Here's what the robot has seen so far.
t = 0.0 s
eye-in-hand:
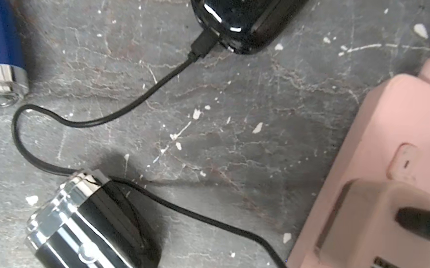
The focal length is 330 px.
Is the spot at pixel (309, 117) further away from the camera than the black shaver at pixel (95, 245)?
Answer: Yes
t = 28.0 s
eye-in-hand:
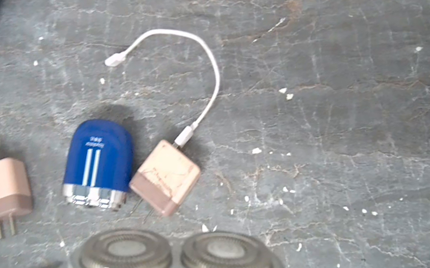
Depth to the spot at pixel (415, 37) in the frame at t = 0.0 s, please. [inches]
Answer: 8.2
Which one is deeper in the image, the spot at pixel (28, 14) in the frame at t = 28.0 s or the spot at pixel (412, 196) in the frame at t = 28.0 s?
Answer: spot at pixel (28, 14) in the frame at t = 28.0 s
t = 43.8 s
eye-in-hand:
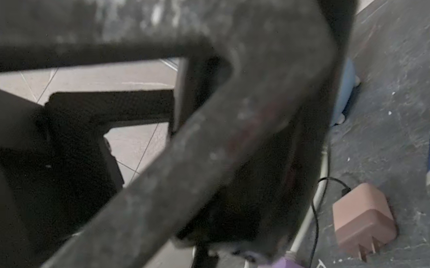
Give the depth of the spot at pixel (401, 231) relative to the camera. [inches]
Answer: 11.0
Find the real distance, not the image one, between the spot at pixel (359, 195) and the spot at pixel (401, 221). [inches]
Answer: 1.4
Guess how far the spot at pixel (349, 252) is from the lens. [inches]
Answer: 11.4
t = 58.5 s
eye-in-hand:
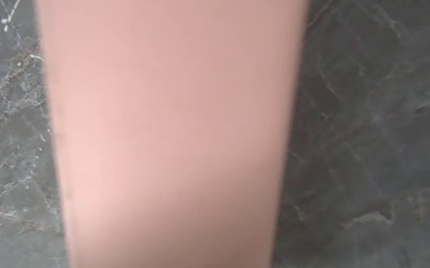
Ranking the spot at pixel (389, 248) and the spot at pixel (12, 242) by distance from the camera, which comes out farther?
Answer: spot at pixel (12, 242)
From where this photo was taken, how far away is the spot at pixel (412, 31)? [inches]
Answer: 4.6
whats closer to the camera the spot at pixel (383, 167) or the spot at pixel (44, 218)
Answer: spot at pixel (383, 167)
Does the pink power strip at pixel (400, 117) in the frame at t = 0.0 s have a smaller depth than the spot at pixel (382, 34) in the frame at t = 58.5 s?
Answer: No
